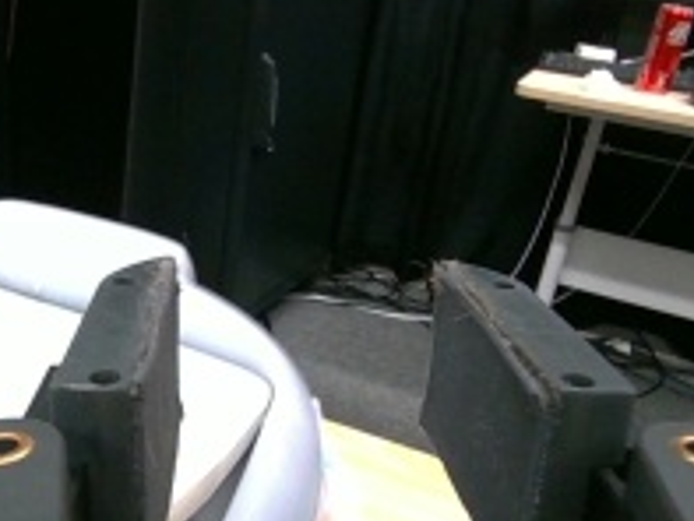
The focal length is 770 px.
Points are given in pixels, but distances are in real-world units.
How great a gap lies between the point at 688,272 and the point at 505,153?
0.518 m

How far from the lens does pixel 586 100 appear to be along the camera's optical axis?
134.8cm

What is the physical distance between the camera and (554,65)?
154.4 cm

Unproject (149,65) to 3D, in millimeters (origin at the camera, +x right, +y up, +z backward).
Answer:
(-379, 373, -1442)

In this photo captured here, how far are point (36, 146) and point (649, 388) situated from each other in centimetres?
154.4

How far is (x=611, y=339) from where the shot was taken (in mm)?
2108

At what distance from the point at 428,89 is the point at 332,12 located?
40.4 centimetres

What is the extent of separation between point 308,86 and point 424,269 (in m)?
0.698

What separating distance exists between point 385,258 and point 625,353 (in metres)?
0.688

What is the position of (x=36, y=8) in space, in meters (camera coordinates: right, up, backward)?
(-0.602, 0.490, -1.439)

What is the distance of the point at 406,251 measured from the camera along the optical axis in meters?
2.263

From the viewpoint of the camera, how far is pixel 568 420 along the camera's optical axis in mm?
76

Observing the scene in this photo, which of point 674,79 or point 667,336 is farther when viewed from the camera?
point 667,336

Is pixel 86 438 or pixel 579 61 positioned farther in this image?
pixel 579 61

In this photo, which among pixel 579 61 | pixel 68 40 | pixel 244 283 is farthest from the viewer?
pixel 244 283

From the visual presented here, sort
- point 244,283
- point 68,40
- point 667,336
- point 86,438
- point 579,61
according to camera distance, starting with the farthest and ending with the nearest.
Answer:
point 667,336 > point 244,283 > point 579,61 > point 68,40 > point 86,438

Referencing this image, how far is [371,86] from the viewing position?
2094 millimetres

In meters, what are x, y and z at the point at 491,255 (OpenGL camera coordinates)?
(0.372, 0.011, -2.106)

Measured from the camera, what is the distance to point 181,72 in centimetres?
151.6

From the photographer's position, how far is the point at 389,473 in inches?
20.67

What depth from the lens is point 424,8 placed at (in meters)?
2.022

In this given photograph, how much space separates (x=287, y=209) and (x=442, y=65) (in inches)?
22.55

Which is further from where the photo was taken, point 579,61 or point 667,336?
point 667,336
